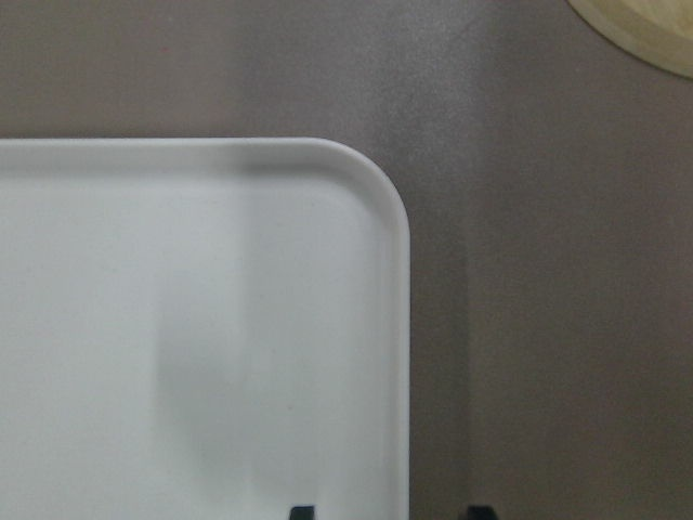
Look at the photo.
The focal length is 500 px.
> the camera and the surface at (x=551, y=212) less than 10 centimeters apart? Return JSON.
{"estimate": false}
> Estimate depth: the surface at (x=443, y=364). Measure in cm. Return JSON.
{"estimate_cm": 16.2}
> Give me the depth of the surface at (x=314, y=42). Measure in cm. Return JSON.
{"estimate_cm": 18.5}
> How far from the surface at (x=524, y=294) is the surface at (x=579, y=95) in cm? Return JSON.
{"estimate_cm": 7.3}
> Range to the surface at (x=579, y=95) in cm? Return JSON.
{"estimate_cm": 17.5}
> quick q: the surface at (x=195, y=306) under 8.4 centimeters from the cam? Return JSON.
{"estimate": false}
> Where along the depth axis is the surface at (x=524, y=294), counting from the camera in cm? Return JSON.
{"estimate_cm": 16.4}
